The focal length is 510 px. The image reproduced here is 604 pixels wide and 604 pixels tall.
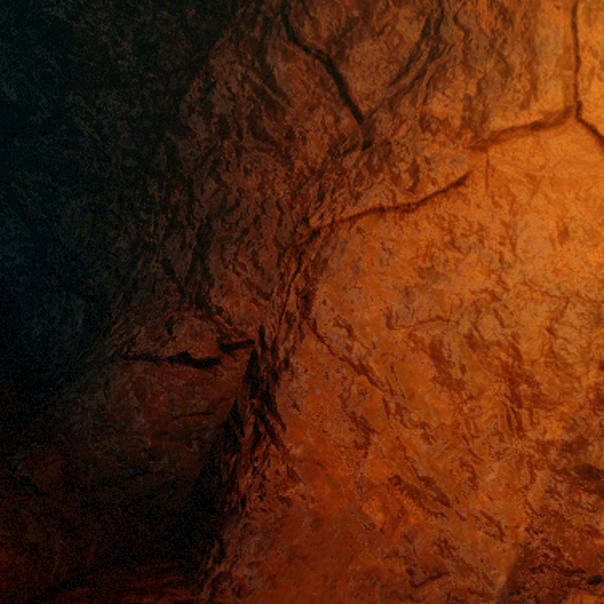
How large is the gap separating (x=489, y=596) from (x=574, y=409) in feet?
4.15

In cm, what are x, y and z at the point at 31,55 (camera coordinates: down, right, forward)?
(-207, -228, 493)

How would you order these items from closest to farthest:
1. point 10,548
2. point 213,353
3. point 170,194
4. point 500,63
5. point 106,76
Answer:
point 10,548 < point 500,63 < point 213,353 < point 170,194 < point 106,76

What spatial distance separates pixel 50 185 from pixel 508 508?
483 centimetres

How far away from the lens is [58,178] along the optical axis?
5149mm

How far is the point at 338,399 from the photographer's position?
10.4 feet

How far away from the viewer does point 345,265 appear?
3.29m

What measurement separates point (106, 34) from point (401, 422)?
4.02m

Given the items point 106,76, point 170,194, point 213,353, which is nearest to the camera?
point 213,353

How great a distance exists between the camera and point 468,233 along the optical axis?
123 inches

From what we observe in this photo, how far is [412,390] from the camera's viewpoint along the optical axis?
3.09 m

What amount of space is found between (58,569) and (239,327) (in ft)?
5.88

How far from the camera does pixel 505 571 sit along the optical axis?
287cm

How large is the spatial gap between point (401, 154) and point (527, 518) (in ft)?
7.89

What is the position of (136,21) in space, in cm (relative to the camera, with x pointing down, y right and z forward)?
(-225, -131, 464)

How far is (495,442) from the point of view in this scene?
3011 mm

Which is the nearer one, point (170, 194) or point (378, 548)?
point (378, 548)

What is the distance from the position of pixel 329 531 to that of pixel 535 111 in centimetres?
272

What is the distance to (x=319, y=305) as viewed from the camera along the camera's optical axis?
329 cm

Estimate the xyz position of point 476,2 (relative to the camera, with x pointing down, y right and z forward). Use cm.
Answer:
(-180, 108, 325)

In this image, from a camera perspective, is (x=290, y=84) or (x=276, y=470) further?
(x=290, y=84)

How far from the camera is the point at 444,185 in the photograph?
3163 mm

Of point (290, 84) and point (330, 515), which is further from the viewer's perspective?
point (290, 84)
